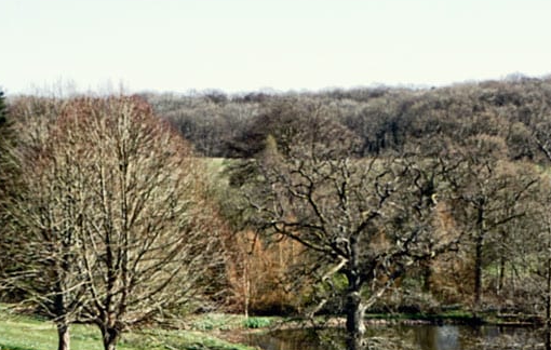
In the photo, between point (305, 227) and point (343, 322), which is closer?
point (305, 227)

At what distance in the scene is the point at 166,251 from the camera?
24.2 meters

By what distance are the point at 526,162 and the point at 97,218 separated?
62.8 meters

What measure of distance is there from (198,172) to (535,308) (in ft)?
113

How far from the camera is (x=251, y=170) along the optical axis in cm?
6448

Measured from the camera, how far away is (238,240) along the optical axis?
179ft

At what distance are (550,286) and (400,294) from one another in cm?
2233

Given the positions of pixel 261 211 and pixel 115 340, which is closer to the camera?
pixel 115 340

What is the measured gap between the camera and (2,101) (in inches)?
2070

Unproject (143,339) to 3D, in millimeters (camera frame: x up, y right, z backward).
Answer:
(-8403, -6739, -31891)

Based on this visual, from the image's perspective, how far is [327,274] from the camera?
31289 millimetres

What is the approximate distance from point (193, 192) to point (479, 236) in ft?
70.8

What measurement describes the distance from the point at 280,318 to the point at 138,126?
102 ft

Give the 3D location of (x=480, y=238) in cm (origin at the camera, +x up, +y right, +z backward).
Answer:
(-498, 1612, -4884)

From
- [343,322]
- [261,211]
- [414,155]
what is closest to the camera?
[261,211]

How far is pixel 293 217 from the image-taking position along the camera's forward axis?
50.1 m

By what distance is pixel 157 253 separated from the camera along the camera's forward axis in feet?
76.2

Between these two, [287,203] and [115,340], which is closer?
[115,340]

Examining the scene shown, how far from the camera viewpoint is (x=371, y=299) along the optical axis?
101 feet

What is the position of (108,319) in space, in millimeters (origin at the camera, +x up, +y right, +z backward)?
(-4363, -5041, -18923)

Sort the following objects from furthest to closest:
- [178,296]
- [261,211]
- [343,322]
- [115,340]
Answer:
1. [343,322]
2. [261,211]
3. [178,296]
4. [115,340]

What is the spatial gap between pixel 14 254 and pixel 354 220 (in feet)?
60.0

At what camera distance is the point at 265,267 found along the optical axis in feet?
184
